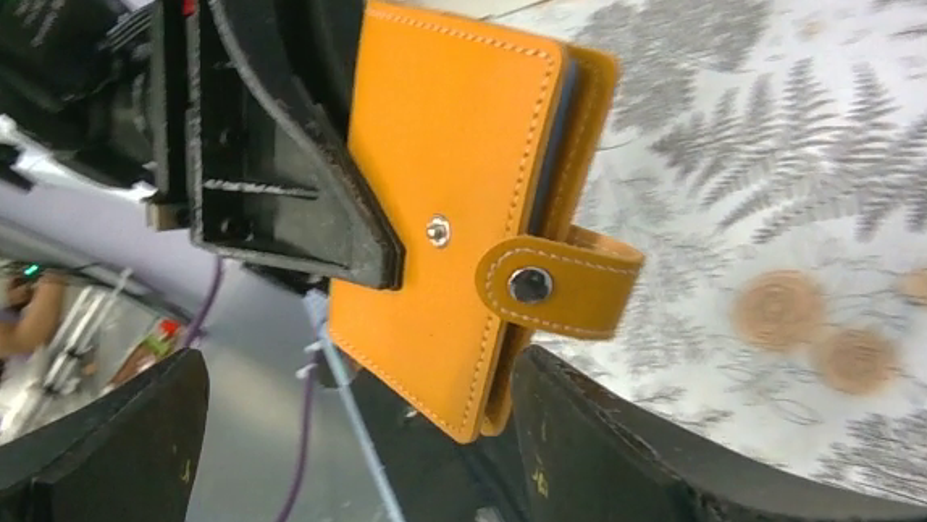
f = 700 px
- L/R of the orange card holder at column 472, row 89 w.r.t. gripper: right
- the orange card holder at column 472, row 89 approach-axis distance ahead of gripper: 0.06 m
